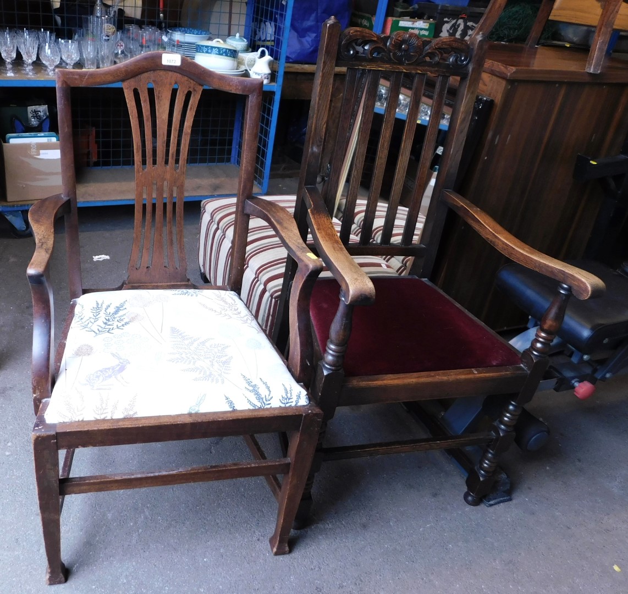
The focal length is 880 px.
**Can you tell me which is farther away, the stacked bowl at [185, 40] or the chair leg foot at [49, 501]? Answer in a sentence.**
Ranking the stacked bowl at [185, 40] and the chair leg foot at [49, 501] by depth, the farther comes out as the stacked bowl.

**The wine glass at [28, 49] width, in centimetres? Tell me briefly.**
Edge to edge, the wine glass at [28, 49] spans 6.1 centimetres.

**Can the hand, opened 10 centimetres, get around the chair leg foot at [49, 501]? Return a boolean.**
true

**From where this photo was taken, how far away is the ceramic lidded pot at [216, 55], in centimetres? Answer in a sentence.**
Seen from the camera, the ceramic lidded pot at [216, 55] lies at a depth of 332.1 centimetres.

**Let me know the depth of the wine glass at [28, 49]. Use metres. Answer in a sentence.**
The distance between the lens and the wine glass at [28, 49] is 3.126 metres.

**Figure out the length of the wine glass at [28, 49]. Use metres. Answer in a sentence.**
Physically, the wine glass at [28, 49] is about 0.168 metres in length.

